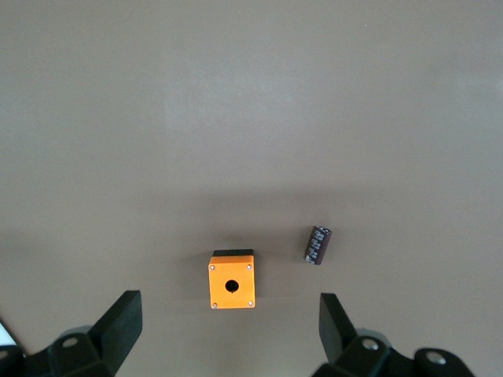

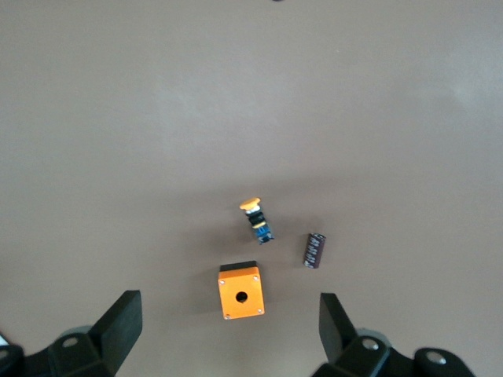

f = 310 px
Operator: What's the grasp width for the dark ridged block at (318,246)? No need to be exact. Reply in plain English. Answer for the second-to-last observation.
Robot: 3 cm
